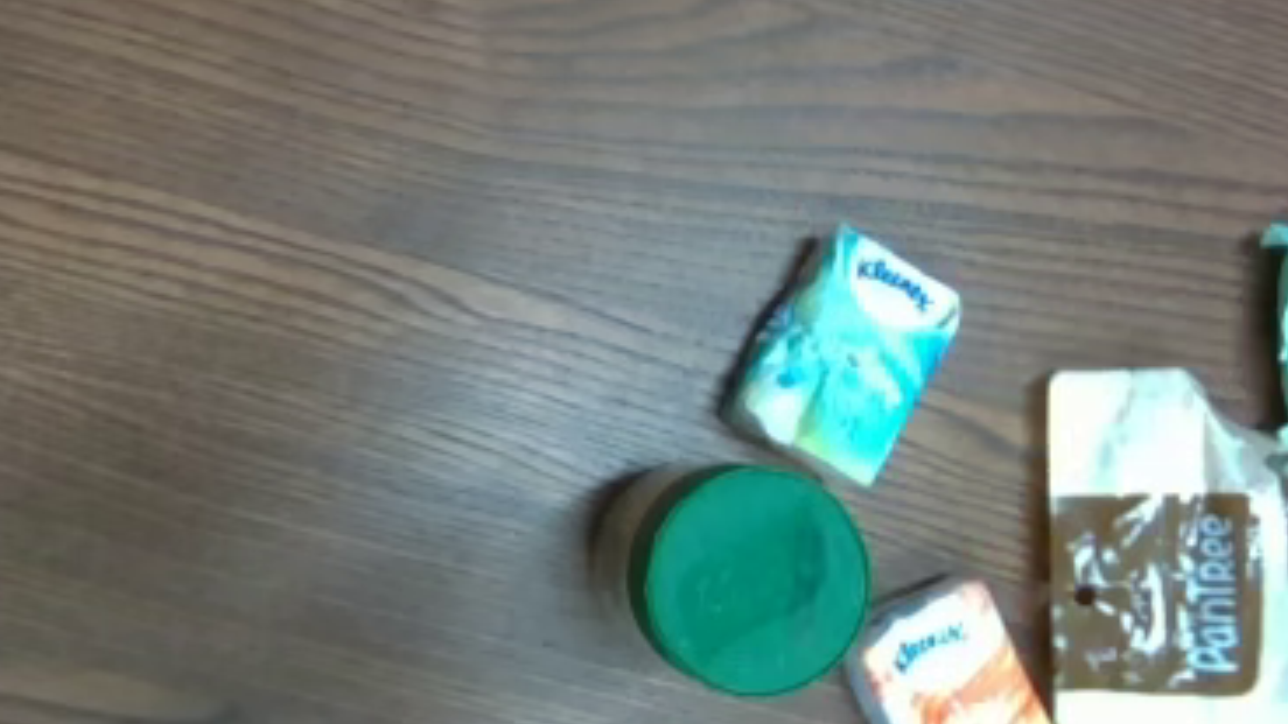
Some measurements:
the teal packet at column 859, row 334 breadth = 5.6 centimetres
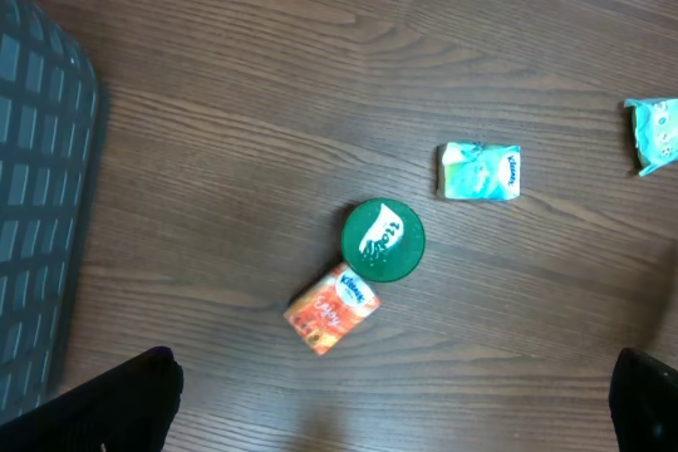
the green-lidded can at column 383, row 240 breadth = 6.3 centimetres
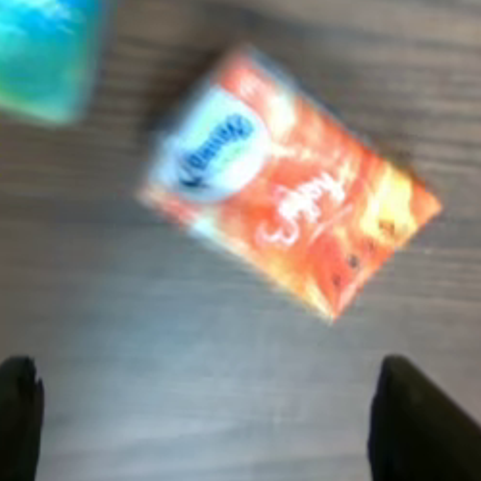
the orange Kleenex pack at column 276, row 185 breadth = 4.7 centimetres
